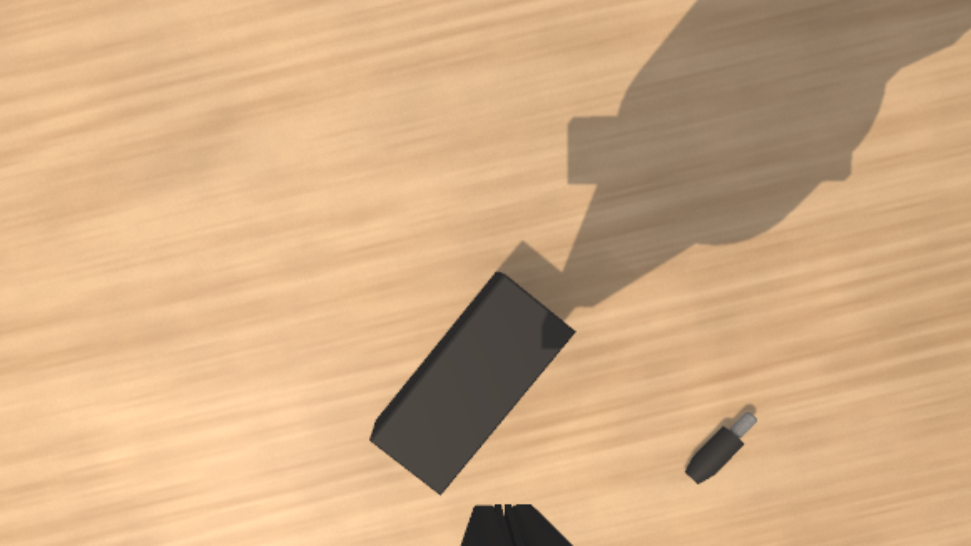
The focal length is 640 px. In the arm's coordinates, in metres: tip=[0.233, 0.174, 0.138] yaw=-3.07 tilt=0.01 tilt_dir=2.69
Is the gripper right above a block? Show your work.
Block: pixel (470, 383)
Where the gripper would land: (477, 427)
Offset right in the image ≈ -0.003 m
Offset up in the image ≈ 0.017 m
Image right, in the arm's axes = (cos(yaw), sin(yaw)) = (cos(-3.07), sin(-3.07)) = (-0.997, -0.072)
Image up, in the arm's axes = (-sin(yaw), cos(yaw)) = (0.072, -0.997)
Move = offset right · image right + offset up · image up = -0.003 · (-0.997, -0.072) + 0.017 · (0.072, -0.997) = (0.004, -0.017) m
Goal = tip + move = (0.233, 0.174) + (0.004, -0.017) = (0.237, 0.157) m
Distance to move = √(0.004² + (-0.017)²) = 0.017 m
Lined up (within 0.02 m)? 0.017 < 0.02, so yes
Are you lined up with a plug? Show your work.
Plug: pixel (719, 449)
Where the gripper would land: (477, 427)
Offset right in the image ≈ 0.097 m
Offset up in the image ≈ -0.016 m
Image right, in the arm's axes = (cos(yaw), sin(yaw)) = (cos(-3.07), sin(-3.07)) = (-0.997, -0.072)
Image up, in the arm's axes = (-sin(yaw), cos(yaw)) = (0.072, -0.997)
Move = offset right · image right + offset up · image up = 0.097 · (-0.997, -0.072) + (-0.016) · (0.072, -0.997) = (-0.098, 0.009) m
Goal = tip + move = (0.233, 0.174) + (-0.098, 0.009) = (0.135, 0.183) m
Distance to move = √((-0.098)² + 0.009²) = 0.098 m
Lined up (within 0.02 m)? 0.098 ≥ 0.02, so no
